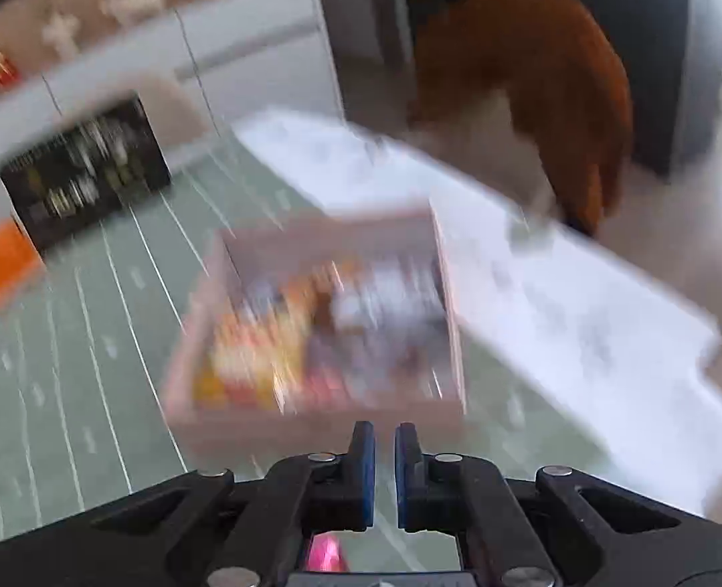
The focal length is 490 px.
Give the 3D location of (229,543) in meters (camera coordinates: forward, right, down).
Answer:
(0.064, -0.019, 0.035)

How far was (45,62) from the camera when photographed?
1227 millimetres

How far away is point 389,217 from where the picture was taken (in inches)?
16.84

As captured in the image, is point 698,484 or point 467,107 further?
point 467,107

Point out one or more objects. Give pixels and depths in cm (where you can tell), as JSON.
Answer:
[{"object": "black printed box", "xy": [83, 175], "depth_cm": 62.5}, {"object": "white cloth", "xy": [575, 320], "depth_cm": 38.2}, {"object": "brown chair", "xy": [528, 86], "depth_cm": 88.5}, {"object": "packet", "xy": [323, 553]}, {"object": "blurred pink box", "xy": [321, 325], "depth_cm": 37.1}]

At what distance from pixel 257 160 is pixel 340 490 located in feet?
2.192

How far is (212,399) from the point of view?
340mm

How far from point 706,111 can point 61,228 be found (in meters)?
2.300

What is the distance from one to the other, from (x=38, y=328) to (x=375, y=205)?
43.5cm

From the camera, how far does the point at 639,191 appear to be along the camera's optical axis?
1.784 m

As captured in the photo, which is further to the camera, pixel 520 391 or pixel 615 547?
pixel 520 391

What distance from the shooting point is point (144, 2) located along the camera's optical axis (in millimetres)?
1237

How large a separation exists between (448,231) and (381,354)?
0.190 meters

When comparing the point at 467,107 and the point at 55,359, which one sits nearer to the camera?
the point at 55,359

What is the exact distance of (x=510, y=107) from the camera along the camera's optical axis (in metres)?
0.925

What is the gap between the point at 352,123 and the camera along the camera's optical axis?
8.434 ft

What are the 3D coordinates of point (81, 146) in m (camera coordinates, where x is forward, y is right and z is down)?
(0.606, -0.396, -0.211)

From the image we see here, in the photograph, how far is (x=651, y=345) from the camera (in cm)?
34.1
